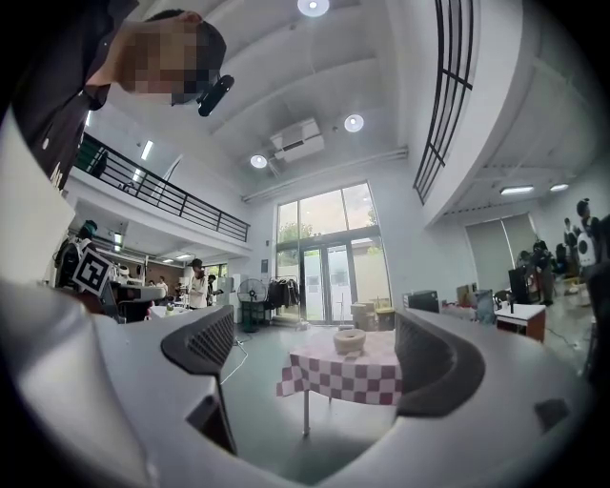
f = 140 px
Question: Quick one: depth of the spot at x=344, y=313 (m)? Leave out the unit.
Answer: 3.66

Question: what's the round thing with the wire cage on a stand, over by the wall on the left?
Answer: it looks like a standing floor fan.

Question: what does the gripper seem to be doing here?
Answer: it seems to be facing a small table with a round beige object on it, maybe about to reach for it.

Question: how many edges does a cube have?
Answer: twelve edges

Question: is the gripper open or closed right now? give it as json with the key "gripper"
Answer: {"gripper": "open"}

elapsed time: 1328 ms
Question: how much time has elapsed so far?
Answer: 1328 ms have elapsed so far.

